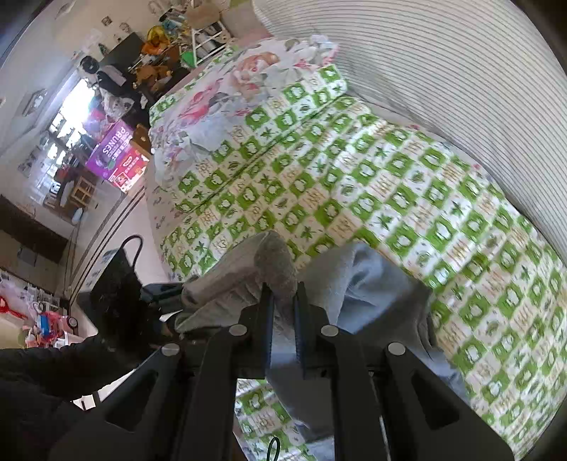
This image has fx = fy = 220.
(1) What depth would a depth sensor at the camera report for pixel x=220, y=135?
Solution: 361 millimetres.
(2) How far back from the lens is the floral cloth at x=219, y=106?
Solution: 332 millimetres.
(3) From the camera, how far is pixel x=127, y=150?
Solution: 1571 millimetres.
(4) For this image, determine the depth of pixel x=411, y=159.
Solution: 293 millimetres.
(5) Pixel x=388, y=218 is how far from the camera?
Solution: 291 millimetres.
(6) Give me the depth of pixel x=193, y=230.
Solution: 438 millimetres.
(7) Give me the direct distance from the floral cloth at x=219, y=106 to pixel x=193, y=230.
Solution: 256 millimetres.
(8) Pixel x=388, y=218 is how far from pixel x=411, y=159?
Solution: 112 millimetres.
